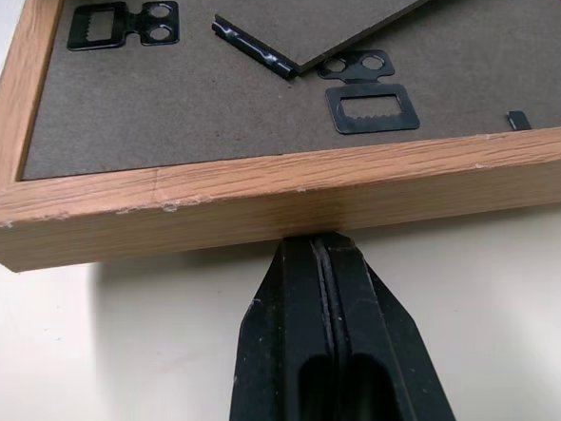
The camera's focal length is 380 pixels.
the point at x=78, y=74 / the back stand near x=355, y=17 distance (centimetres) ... 8.1
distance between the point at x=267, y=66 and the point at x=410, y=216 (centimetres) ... 5.6
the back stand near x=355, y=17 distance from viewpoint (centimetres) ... 11.3
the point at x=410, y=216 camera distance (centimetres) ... 9.3
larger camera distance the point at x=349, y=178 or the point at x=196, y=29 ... point at x=196, y=29
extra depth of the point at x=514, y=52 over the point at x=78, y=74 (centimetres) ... 2.0
